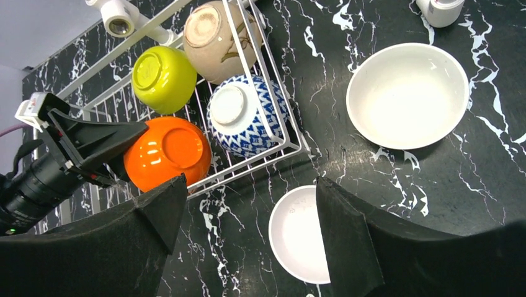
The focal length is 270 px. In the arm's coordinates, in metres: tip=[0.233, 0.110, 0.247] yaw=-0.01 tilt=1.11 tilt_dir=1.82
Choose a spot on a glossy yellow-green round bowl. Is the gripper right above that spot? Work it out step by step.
Glossy yellow-green round bowl: pixel (163, 74)
Going straight down, the gripper lands at: (338, 191)
Error right in the picture ≈ -0.223 m
Error up in the picture ≈ 0.172 m
Picture right, in the arm's axes = (cos(yaw), sin(yaw)) = (cos(-0.01), sin(-0.01)) = (1.000, -0.010)
Picture up, in the arm's axes = (-sin(yaw), cos(yaw)) = (0.010, 1.000)
Move = error right × picture right + error up × picture up = -0.223 × (1.000, -0.010) + 0.172 × (0.010, 1.000) = (-0.221, 0.174) m
New position = tip + move = (0.233, 0.110) + (-0.221, 0.174) = (0.012, 0.284) m
Distance to move = √((-0.221)² + 0.174²) = 0.281 m
Lined up (within 0.02 m)? 0.281 ≥ 0.02, so no
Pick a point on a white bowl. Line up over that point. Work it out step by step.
White bowl: pixel (408, 90)
Going straight down, the gripper lands at: (338, 191)
Error right in the picture ≈ 0.093 m
Error up in the picture ≈ 0.118 m
Picture right, in the arm's axes = (cos(yaw), sin(yaw)) = (cos(-0.01), sin(-0.01)) = (1.000, -0.010)
Picture up, in the arm's axes = (-sin(yaw), cos(yaw)) = (0.010, 1.000)
Move = error right × picture right + error up × picture up = 0.093 × (1.000, -0.010) + 0.118 × (0.010, 1.000) = (0.094, 0.117) m
New position = tip + move = (0.233, 0.110) + (0.094, 0.117) = (0.327, 0.227) m
Distance to move = √(0.094² + 0.117²) = 0.150 m
Lined up before the move (within 0.02 m)? 0.150 ≥ 0.02, so no
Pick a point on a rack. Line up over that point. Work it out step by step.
Rack: pixel (194, 112)
Going straight down, the gripper lands at: (338, 191)
Error right in the picture ≈ -0.242 m
Error up in the picture ≈ 0.143 m
Picture right, in the arm's axes = (cos(yaw), sin(yaw)) = (cos(-0.01), sin(-0.01)) = (1.000, -0.010)
Picture up, in the arm's axes = (-sin(yaw), cos(yaw)) = (0.010, 1.000)
Move = error right × picture right + error up × picture up = -0.242 × (1.000, -0.010) + 0.143 × (0.010, 1.000) = (-0.241, 0.145) m
New position = tip + move = (0.233, 0.110) + (-0.241, 0.145) = (-0.008, 0.255) m
Distance to move = √((-0.241)² + 0.145²) = 0.281 m
Lined up before the move (within 0.02 m)? 0.281 ≥ 0.02, so no
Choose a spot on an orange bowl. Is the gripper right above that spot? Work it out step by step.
Orange bowl: pixel (170, 151)
Going straight down, the gripper lands at: (338, 191)
Error right in the picture ≈ -0.171 m
Error up in the picture ≈ 0.048 m
Picture right, in the arm's axes = (cos(yaw), sin(yaw)) = (cos(-0.01), sin(-0.01)) = (1.000, -0.010)
Picture up, in the arm's axes = (-sin(yaw), cos(yaw)) = (0.010, 1.000)
Move = error right × picture right + error up × picture up = -0.171 × (1.000, -0.010) + 0.048 × (0.010, 1.000) = (-0.171, 0.050) m
New position = tip + move = (0.233, 0.110) + (-0.171, 0.050) = (0.062, 0.160) m
Distance to move = √((-0.171)² + 0.050²) = 0.178 m
Lined up (within 0.02 m)? 0.178 ≥ 0.02, so no
